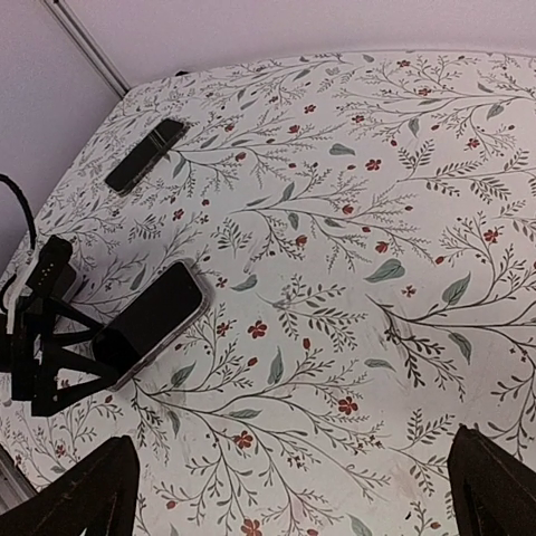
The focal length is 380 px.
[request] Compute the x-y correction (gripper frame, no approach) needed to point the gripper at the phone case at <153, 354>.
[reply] 5.2 inches to the left, 5.5 inches down
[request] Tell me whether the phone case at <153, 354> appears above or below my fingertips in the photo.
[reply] above
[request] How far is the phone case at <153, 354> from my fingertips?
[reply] 11.5 inches
